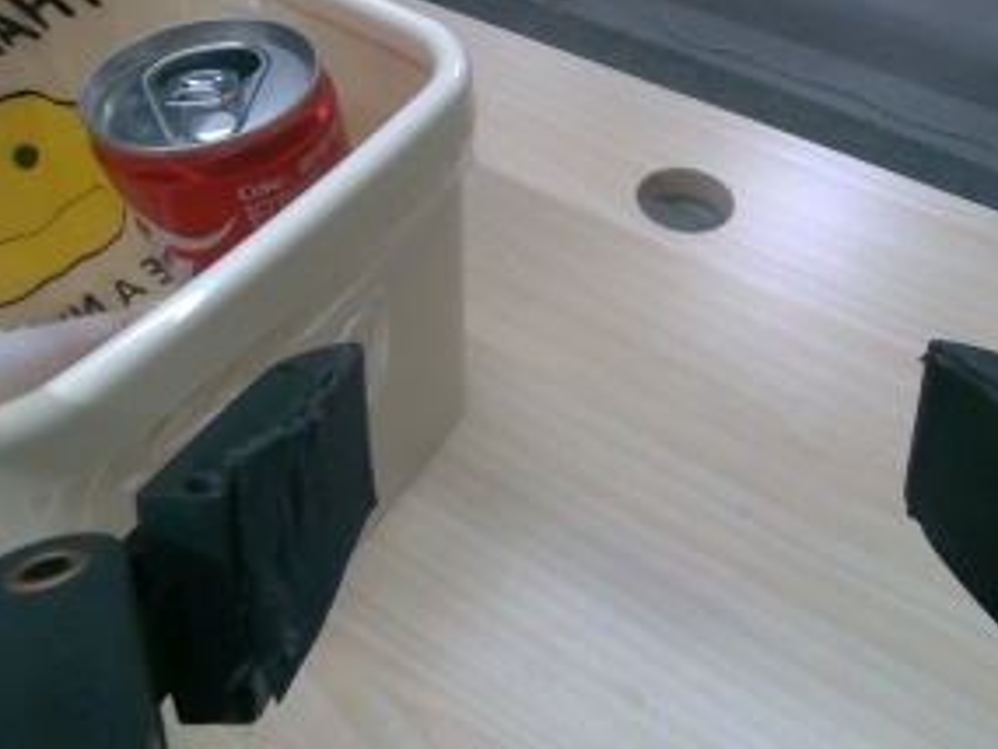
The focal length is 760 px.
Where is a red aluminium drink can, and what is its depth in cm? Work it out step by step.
Position in the image: (208, 106)
Edges: (116, 188), (315, 64)
Apparent size = √((315 − 116)² + (188 − 64)²) = 234 px
Actual size ≈ 5.4 cm
Depth = focal length × actual size / apparent size = 760 × 5.4 / 234 = 17.5 cm
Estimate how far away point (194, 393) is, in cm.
15.0
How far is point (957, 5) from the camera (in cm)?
185.4
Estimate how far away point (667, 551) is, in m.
0.270
